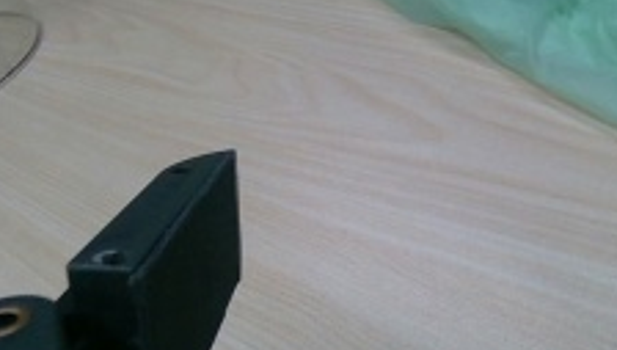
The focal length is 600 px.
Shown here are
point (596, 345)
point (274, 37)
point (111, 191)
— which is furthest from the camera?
point (274, 37)

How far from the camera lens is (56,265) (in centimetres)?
22.2

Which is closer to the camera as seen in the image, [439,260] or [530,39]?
[439,260]

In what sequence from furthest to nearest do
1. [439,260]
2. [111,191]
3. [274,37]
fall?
[274,37] > [111,191] > [439,260]

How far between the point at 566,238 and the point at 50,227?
0.185m

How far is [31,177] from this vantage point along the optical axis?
26.7 cm

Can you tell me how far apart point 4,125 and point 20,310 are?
0.268m

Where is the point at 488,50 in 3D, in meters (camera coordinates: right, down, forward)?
(0.074, -0.051, 0.236)

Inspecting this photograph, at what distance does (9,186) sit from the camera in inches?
10.52

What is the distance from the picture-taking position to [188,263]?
0.258 feet

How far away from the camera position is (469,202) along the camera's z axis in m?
0.188

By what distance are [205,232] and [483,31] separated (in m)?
0.184

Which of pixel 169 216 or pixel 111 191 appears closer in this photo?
pixel 169 216

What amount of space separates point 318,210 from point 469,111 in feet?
0.225

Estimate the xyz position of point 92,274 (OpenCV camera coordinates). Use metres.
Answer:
(-0.023, 0.010, 0.067)

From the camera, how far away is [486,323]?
0.516 feet

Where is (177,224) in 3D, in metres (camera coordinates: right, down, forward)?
(-0.016, 0.006, 0.076)

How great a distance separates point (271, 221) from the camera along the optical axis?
208mm

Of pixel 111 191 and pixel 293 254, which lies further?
pixel 111 191

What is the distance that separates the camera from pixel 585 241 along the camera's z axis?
166 millimetres

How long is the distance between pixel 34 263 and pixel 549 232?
0.177 m

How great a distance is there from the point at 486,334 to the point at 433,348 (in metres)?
0.014

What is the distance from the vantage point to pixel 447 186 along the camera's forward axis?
196 mm
